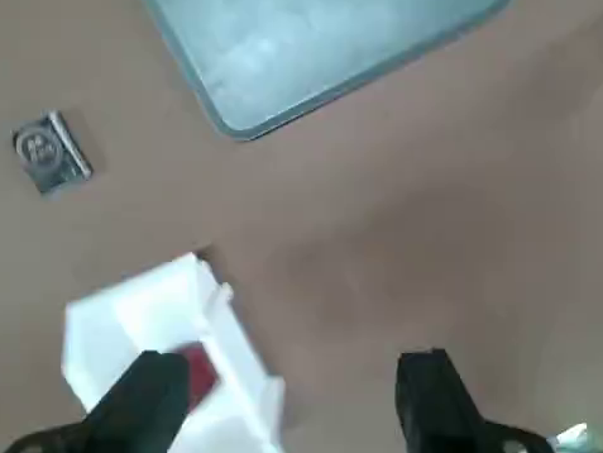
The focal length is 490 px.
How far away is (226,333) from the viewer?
55.4 centimetres

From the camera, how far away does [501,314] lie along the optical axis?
0.580 metres

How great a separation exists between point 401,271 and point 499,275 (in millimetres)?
117

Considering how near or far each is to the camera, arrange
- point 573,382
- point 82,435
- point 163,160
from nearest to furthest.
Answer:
1. point 82,435
2. point 163,160
3. point 573,382

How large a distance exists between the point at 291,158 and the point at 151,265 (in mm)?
206

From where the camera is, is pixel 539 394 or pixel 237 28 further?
pixel 539 394

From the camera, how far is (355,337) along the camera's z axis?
23.42 inches

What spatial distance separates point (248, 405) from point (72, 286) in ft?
0.848

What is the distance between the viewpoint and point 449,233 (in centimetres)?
55.5

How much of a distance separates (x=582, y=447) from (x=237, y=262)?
1.665 ft

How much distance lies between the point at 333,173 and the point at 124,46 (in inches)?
10.18

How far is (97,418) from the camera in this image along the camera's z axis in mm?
106

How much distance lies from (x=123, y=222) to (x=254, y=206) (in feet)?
0.497

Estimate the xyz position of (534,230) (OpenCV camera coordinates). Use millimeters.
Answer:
(269, 5, 550)

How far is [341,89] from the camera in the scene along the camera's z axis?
20.32 inches

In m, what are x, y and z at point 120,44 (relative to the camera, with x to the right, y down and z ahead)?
(-0.190, -0.191, 0.515)

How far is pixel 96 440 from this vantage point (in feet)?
0.324

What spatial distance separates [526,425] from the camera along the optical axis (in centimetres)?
62.1

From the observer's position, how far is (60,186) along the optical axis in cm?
53.7

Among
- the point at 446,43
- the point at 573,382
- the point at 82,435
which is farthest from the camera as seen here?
the point at 573,382

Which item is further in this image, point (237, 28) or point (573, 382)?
point (573, 382)

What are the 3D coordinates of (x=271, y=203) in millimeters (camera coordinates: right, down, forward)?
(-34, -27, 554)

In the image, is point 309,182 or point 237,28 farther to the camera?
point 309,182
